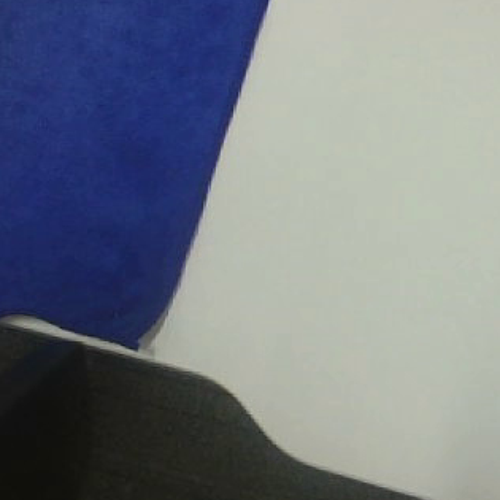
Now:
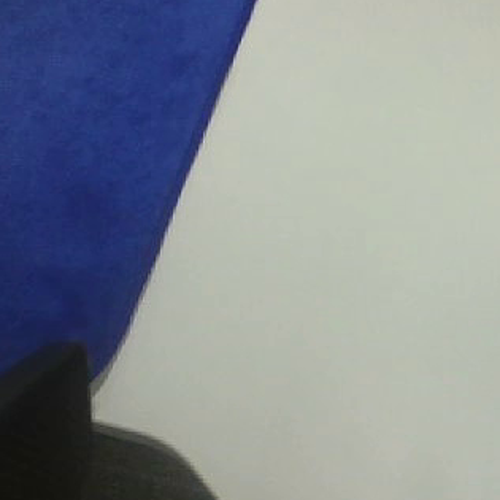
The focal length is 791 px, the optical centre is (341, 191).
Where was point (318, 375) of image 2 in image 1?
[351, 324]
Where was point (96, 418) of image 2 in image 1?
[154, 358]
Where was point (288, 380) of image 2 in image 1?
[324, 328]
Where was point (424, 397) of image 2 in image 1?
[447, 345]
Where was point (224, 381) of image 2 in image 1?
[267, 329]
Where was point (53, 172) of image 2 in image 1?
[102, 128]
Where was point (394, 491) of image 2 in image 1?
[419, 429]
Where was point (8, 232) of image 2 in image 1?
[67, 188]
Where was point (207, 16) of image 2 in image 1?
out of view
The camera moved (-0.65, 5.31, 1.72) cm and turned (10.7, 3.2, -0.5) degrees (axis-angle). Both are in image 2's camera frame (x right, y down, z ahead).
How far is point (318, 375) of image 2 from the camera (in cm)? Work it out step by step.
Match in image 1: (351, 324)
Lens distortion: small
Corrected for the turn = (351, 324) rotated by (-10.7, -3.2, 0.5) degrees = (304, 483)
Shift in y = 483 - 375 = 108 px
Pixels from centre = 483 - 191 = 292 px
Depth = (focal length · move down - pixels from centre · move ahead) / shift = (791 · 5.31 - 292 · 1.72) / 108 = (4200.21 - 502.24) / 108 = 3697.97 / 108 = 34.2 cm
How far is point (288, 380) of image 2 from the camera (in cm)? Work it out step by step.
Match in image 1: (324, 328)
Lens distortion: small
Corrected for the turn = (324, 328) rotated by (-10.7, -3.2, 0.5) degrees = (276, 487)
Shift in y = 487 - 380 = 107 px
Pixels from centre = 487 - 191 = 296 px
Depth = (focal length · move down - pixels from centre · move ahead) / shift = (791 · 5.31 - 296 · 1.72) / 107 = (4200.21 - 509.12) / 107 = 3691.09 / 107 = 34.5 cm
